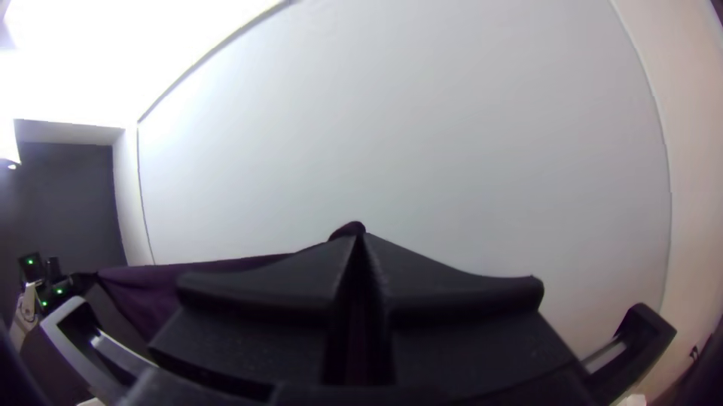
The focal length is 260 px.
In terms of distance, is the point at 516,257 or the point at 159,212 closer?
the point at 516,257

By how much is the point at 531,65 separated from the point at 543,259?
1.264 ft

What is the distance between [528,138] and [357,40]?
40.6cm

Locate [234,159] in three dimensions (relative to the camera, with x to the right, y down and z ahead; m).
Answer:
(-0.345, -0.036, 0.641)

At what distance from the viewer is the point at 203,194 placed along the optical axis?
2.263 ft

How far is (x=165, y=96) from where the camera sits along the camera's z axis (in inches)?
31.00

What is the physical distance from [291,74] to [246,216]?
0.382m

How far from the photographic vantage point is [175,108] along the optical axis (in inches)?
29.73

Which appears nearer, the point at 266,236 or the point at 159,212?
the point at 266,236

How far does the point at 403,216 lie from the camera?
0.498 m

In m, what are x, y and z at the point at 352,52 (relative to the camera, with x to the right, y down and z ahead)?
(-0.020, -0.261, 0.520)

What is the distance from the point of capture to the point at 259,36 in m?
0.616

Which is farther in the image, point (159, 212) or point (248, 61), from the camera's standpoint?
point (159, 212)

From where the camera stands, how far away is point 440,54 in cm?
45.8

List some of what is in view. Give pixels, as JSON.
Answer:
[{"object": "cloth", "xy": [151, 290]}]

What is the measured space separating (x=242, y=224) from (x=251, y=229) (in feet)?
0.115

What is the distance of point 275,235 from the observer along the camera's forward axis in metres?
0.596

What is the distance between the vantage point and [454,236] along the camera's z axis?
46.7 centimetres
